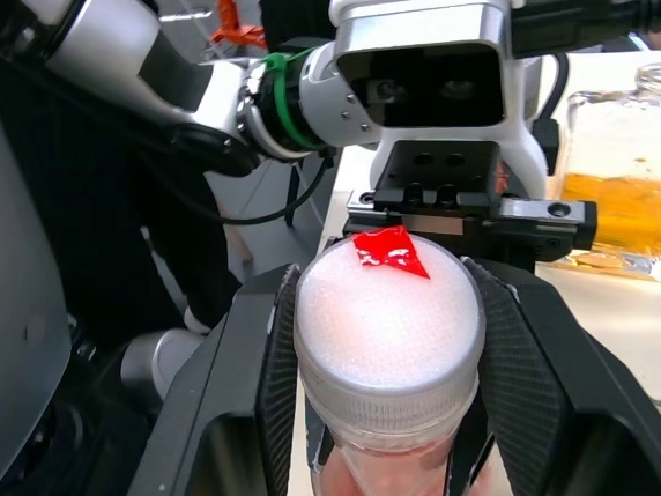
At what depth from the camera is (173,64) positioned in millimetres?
277

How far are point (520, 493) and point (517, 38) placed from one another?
9.9 cm

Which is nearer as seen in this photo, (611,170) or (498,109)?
(498,109)

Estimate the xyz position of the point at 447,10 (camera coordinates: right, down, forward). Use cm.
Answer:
(2.6, -5.2, 9.8)

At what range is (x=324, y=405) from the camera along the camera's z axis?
85mm

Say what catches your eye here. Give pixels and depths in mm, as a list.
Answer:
- square bottle (631,178): 269 mm

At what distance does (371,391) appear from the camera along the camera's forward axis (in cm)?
7.4

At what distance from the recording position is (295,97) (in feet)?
0.816

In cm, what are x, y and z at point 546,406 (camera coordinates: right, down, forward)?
(3.0, 2.2, 6.1)

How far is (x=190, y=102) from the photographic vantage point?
0.284 metres

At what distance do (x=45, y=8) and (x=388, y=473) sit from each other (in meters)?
0.258

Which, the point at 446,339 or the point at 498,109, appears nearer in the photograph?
the point at 446,339

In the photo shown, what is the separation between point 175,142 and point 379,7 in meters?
0.217

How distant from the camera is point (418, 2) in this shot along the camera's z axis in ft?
0.331

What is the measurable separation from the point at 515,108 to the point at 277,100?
15.5 centimetres

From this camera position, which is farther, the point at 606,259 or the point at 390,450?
the point at 606,259

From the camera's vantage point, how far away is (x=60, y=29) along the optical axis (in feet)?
0.756

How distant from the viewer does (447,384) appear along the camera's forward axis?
0.248 ft
